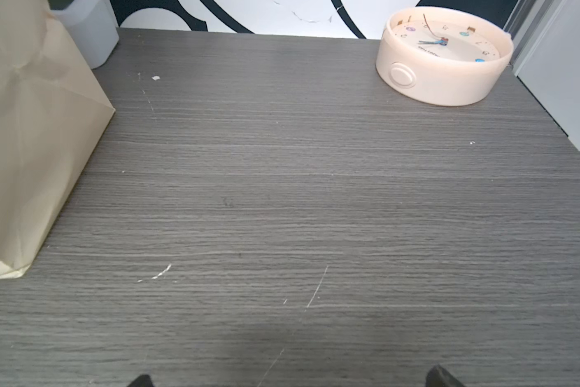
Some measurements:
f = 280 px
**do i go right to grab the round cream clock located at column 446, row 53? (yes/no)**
Yes.

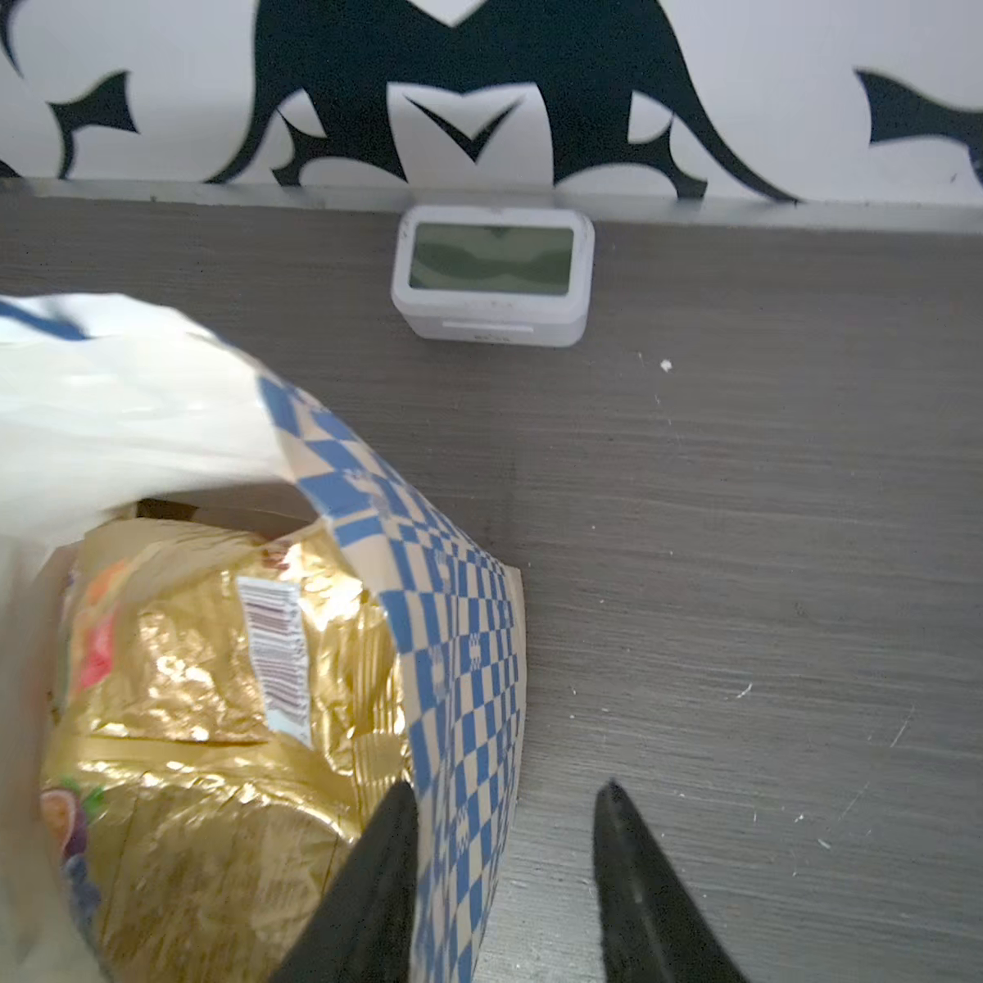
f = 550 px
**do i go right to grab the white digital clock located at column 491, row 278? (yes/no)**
No.

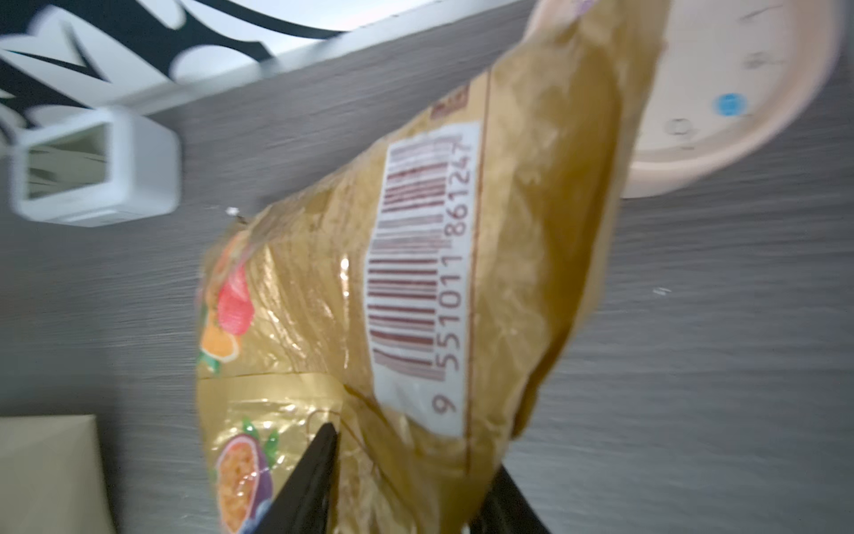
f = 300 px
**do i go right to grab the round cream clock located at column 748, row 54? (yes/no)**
Yes.

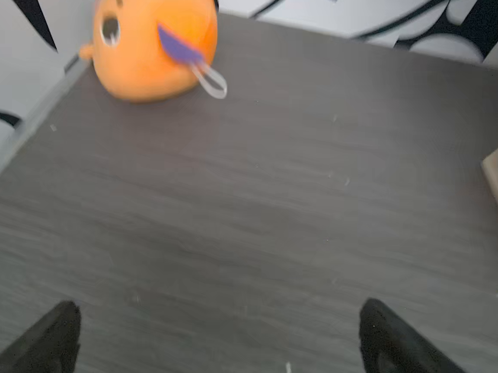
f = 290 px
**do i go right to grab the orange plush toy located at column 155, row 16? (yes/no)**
No.

